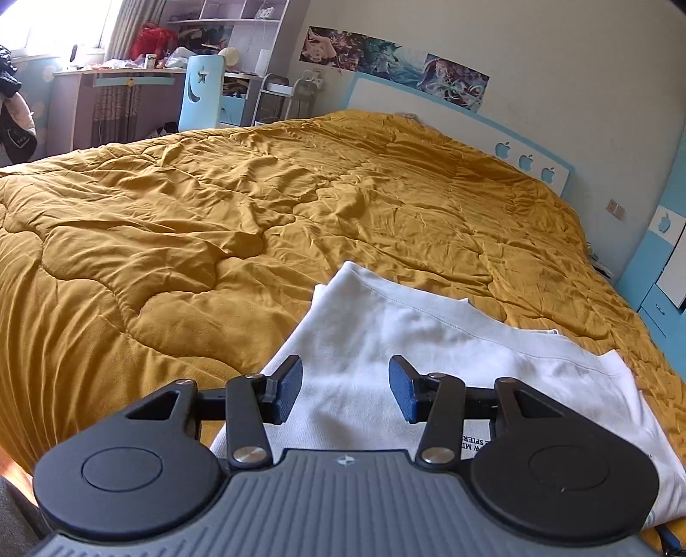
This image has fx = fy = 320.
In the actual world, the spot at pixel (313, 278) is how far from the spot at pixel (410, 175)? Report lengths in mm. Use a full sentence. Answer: The real-world distance between the spot at pixel (313, 278) and the spot at pixel (410, 175) is approximately 1030 mm.
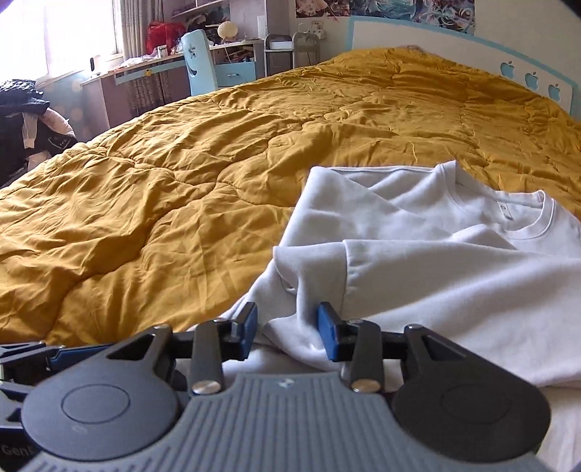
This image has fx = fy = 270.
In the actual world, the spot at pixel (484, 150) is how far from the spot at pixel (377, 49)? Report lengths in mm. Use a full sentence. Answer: The real-world distance between the spot at pixel (484, 150) and the spot at pixel (377, 49) is approximately 1085 mm.
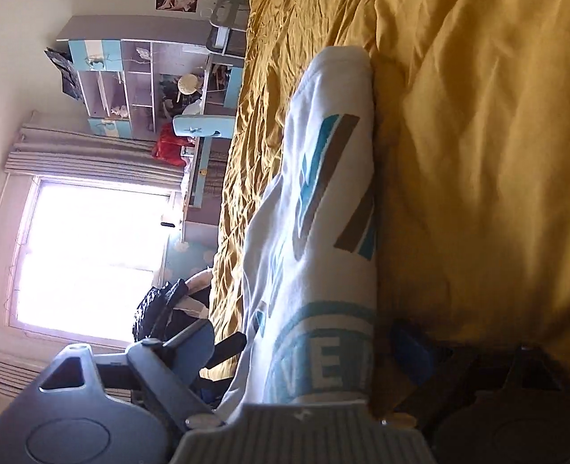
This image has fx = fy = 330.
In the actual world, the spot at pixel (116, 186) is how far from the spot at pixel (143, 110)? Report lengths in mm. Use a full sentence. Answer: The real-world distance between the spot at pixel (116, 186) and the spot at pixel (143, 110) is approximately 704 mm.
